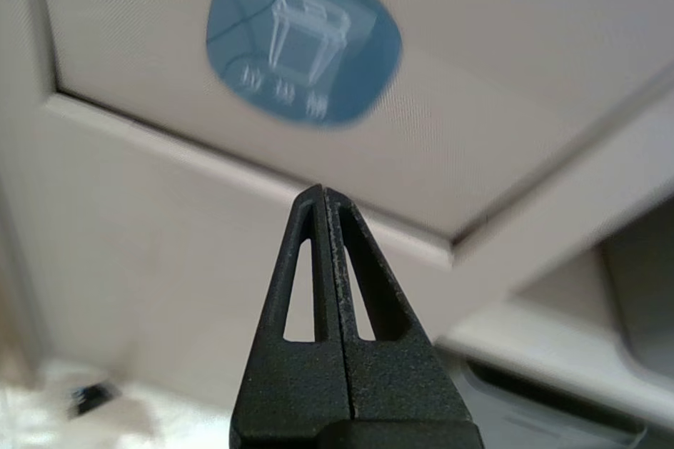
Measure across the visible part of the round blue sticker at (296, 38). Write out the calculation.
Real size: about 9.2 cm
Edges: (212, 1), (389, 80)
Size in the image = sqrt((389 - 212)^2 + (80 - 1)^2) = 194 px
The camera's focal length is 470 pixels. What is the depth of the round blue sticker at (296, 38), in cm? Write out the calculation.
Depth = focal length * real size / size in the image = 470 * 9.2 / 194 = 22.3 cm
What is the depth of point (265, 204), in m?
0.311
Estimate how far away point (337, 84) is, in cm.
23.7
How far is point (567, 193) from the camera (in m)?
0.252
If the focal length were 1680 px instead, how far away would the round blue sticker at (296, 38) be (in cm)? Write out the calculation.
Depth = focal length * real size / size in the image = 1680 * 9.2 / 194 = 79.7 cm
